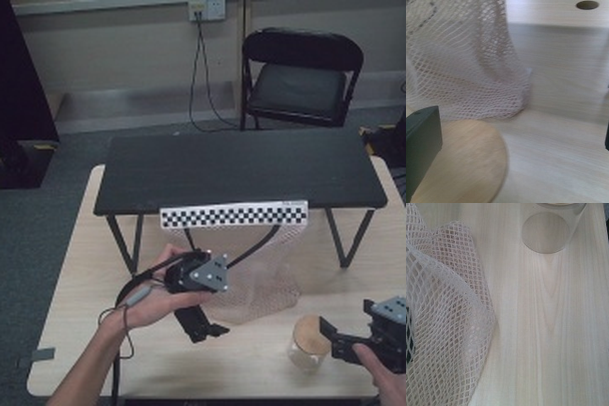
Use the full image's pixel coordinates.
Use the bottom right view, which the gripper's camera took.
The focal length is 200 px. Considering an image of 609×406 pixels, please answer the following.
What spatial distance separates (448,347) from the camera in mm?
219

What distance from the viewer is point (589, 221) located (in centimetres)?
26.8

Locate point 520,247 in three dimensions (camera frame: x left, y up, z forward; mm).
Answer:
(-15, 72, 259)

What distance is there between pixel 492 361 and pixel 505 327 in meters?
0.04

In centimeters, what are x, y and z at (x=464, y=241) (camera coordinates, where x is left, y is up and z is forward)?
(5.3, 7.8, 24.7)

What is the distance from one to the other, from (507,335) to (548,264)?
0.327ft

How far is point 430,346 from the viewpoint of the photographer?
0.22 m

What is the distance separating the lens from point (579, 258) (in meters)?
0.25

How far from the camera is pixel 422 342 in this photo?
218mm

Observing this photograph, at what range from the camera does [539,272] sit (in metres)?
0.25

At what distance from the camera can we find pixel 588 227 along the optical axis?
0.27 meters

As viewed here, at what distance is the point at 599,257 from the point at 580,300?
0.06 metres

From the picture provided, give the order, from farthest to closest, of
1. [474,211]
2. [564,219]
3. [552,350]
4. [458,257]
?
1. [474,211]
2. [458,257]
3. [552,350]
4. [564,219]

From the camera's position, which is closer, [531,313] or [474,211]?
[531,313]

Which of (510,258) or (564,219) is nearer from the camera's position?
(564,219)

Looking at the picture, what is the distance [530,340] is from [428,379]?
0.12 metres

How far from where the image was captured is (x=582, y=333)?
0.23 meters

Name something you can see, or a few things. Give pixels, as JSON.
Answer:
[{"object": "net", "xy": [433, 304]}]
